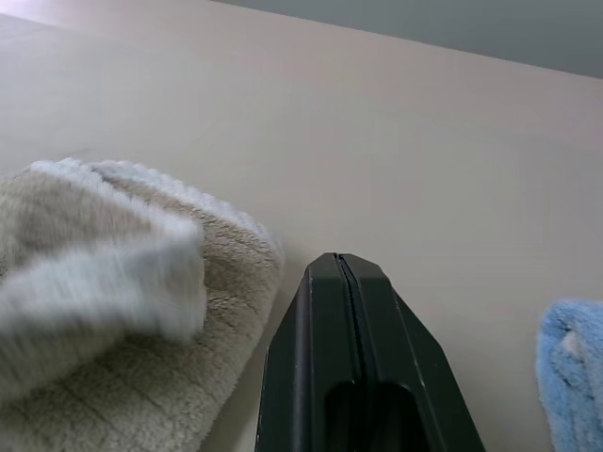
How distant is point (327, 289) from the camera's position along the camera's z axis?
0.235 feet

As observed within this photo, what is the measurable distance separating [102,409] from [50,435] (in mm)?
11

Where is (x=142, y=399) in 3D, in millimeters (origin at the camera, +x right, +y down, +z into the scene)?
(-36, 41, 86)

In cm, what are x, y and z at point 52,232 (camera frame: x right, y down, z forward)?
(-7.1, 0.2, 10.7)

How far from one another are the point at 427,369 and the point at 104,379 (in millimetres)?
72

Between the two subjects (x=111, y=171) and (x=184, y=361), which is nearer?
(x=184, y=361)

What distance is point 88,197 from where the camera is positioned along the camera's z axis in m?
0.118

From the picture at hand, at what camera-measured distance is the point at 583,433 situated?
96 millimetres

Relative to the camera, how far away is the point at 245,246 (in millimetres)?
121

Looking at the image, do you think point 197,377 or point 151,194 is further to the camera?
point 151,194

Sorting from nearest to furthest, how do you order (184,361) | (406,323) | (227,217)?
1. (406,323)
2. (184,361)
3. (227,217)

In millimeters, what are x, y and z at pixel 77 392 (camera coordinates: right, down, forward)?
(-50, 38, 84)

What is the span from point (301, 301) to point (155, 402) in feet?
0.150

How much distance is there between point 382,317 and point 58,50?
0.424 metres

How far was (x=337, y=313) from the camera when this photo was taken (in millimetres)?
67

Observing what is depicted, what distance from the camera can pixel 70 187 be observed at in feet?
0.397

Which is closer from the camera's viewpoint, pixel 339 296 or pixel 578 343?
pixel 339 296

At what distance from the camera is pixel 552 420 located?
0.105 metres

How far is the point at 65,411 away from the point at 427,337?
3.11 inches

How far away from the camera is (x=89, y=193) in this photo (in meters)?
0.120

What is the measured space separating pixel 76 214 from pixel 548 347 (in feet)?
0.499

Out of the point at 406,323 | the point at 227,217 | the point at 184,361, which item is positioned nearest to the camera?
the point at 406,323

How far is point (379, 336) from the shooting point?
6.3 cm
